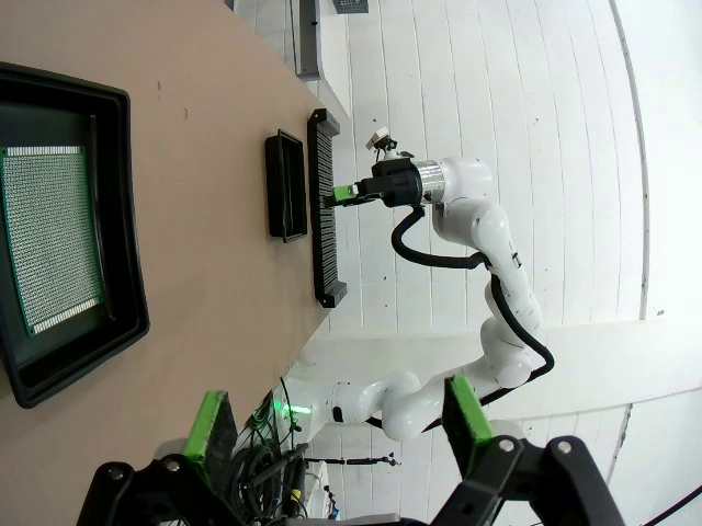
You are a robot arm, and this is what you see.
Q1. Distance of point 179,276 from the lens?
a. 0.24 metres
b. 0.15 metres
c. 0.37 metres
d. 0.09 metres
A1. c. 0.37 metres

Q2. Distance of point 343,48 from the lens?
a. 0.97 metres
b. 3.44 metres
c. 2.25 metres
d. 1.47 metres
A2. d. 1.47 metres

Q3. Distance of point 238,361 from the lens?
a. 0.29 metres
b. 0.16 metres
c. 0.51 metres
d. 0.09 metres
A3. c. 0.51 metres

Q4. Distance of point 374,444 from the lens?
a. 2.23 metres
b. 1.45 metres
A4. a. 2.23 metres

